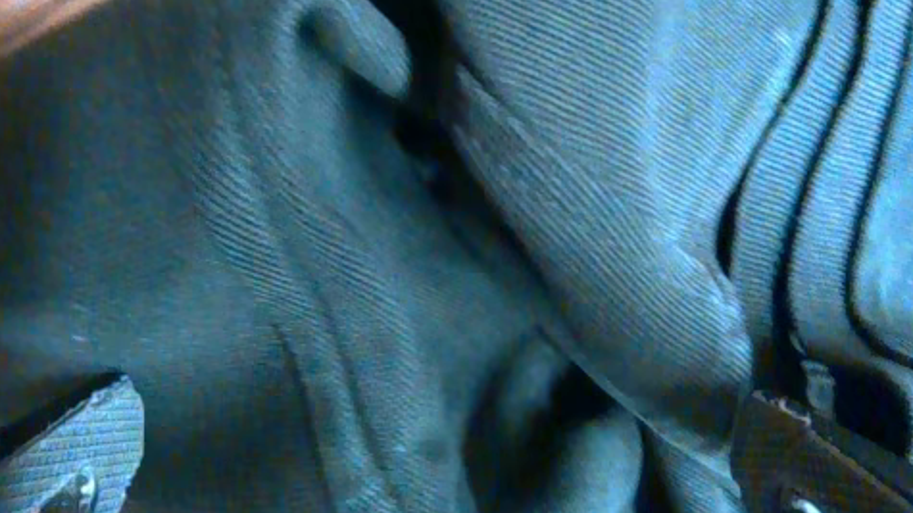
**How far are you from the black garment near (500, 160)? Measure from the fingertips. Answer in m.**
Roughly 0.041m.

